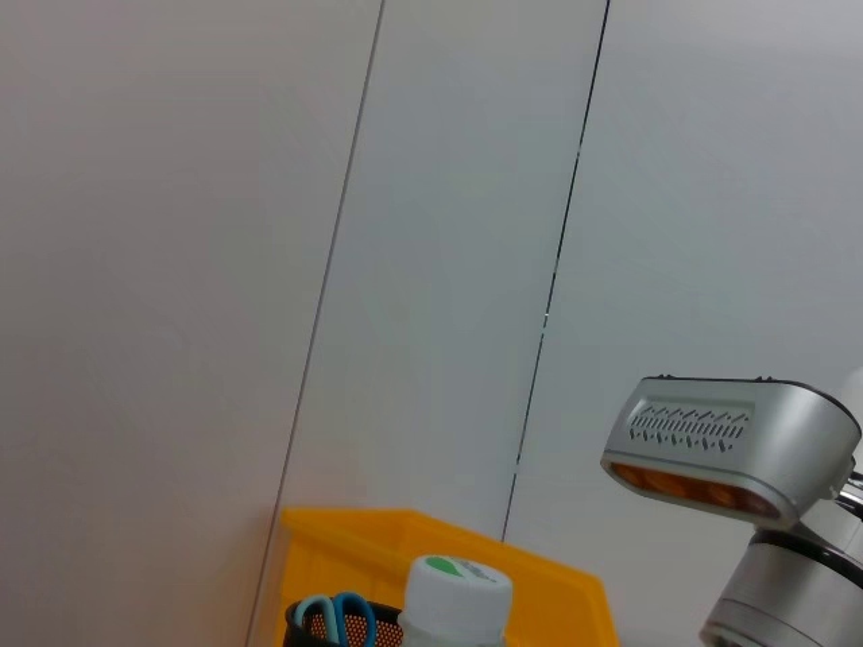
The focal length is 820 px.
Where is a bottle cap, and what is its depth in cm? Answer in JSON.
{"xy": [457, 593], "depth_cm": 23.5}
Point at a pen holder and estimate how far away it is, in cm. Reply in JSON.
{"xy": [384, 624], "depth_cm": 45.9}
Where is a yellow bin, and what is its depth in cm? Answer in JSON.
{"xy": [544, 595], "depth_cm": 59.4}
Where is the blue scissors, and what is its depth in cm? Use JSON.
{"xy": [339, 619], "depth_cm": 44.1}
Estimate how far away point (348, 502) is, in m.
0.693
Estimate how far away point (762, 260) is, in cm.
86.8
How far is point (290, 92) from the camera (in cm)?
57.2
